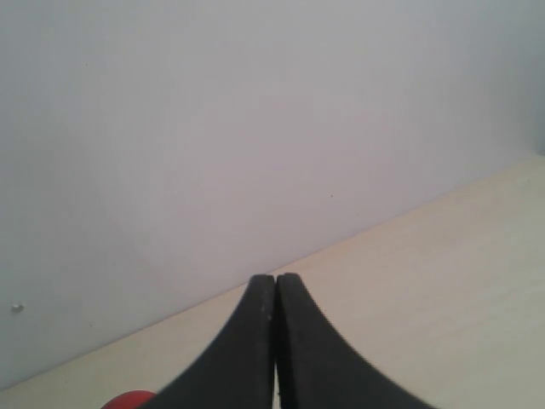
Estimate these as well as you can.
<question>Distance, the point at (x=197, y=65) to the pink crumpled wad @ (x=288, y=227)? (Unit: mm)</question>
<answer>The camera can't see the pink crumpled wad from here.</answer>
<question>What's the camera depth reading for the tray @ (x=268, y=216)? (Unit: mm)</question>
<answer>I can't see the tray here.</answer>
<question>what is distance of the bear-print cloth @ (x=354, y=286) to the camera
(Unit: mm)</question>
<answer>I can't find the bear-print cloth in this picture.</answer>
